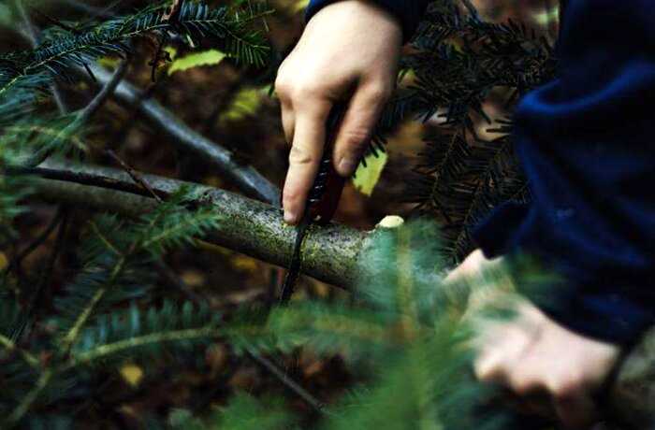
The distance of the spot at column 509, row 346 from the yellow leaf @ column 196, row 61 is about 43.7 centimeters.
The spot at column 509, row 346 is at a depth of 46.3 centimeters.
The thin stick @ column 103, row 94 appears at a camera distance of 72.6 centimeters.
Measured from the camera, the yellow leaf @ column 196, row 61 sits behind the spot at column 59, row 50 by 24.1 centimeters.
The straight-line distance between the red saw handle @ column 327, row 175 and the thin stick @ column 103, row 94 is 20.7 centimeters.
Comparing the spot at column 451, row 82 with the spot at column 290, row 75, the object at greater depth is the spot at column 451, row 82.
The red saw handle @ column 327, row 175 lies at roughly 61.1 centimeters from the camera.
